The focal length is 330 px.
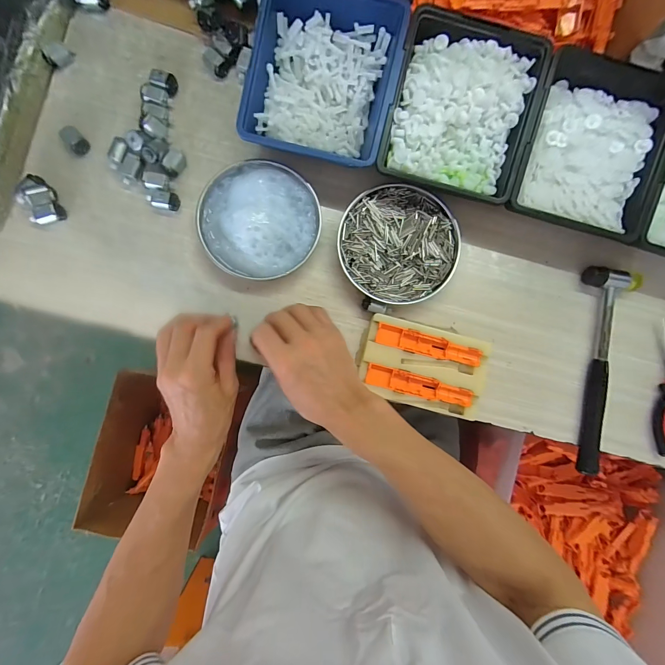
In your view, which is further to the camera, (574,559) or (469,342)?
(574,559)

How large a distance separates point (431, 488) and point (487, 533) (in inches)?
2.10

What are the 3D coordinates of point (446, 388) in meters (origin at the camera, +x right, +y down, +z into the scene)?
(0.128, 0.063, 0.366)

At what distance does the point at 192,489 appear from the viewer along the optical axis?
1.039ft

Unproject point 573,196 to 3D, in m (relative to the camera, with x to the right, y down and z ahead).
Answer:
(0.264, -0.148, 0.359)

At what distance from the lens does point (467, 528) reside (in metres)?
0.28

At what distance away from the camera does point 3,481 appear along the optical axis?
3.222 ft

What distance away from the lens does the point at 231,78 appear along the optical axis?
389 millimetres

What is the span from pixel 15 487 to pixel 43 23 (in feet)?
3.91

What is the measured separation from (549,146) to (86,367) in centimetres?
120.8

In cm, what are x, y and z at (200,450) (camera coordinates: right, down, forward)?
(-12.9, 11.5, 32.0)

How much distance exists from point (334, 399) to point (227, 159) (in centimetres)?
30.5

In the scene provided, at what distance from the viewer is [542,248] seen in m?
0.40

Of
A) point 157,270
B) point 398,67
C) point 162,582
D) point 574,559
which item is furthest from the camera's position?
point 574,559

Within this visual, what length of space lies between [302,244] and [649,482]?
71.1 cm

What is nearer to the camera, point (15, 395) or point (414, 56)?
point (414, 56)

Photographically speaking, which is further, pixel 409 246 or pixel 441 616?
pixel 409 246

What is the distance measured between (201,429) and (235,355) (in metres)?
0.08

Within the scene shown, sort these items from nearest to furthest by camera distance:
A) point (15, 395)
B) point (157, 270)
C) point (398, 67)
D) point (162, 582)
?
1. point (162, 582)
2. point (398, 67)
3. point (157, 270)
4. point (15, 395)

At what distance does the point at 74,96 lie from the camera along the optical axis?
0.38m

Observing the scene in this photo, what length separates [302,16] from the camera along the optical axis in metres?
0.34

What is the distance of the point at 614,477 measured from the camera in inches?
23.81

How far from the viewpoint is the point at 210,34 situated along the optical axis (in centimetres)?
38.0
